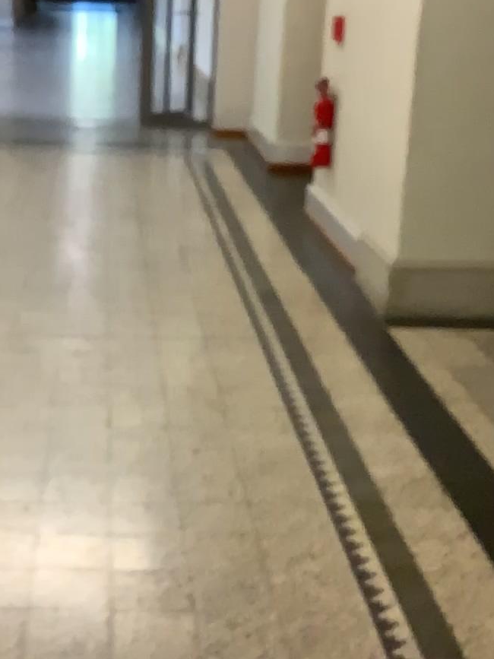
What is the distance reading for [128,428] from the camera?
13.5 ft

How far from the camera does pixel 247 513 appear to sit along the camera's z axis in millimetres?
3532

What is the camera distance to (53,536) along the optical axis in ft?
10.9

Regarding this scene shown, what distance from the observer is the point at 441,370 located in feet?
16.0

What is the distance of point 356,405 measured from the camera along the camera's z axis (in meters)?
4.41

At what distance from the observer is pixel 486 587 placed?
3.19 m
